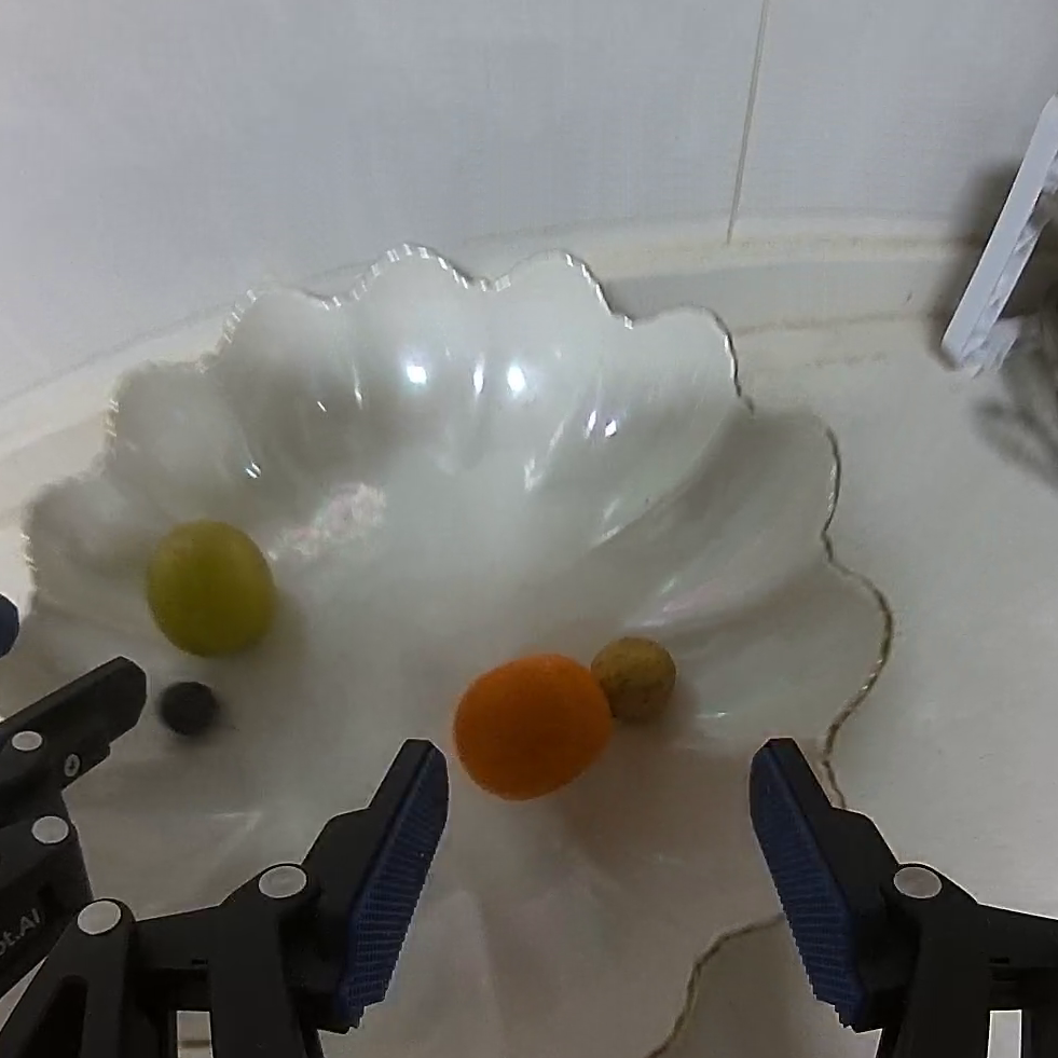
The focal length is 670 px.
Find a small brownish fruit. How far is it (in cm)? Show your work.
Pixel: (635, 679)
Edge pixels: (617, 639), (659, 716)
Size in pixels = √((659 − 617)² + (716 − 639)²) = 88 px
Physical size ≈ 2.7 cm
Distance from the camera = focal length × physical size ÷ size in pixels = 670 × 2.7 ÷ 88 = 20.6 cm
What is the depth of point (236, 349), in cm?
22.8
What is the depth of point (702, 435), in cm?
22.2
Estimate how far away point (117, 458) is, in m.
0.205
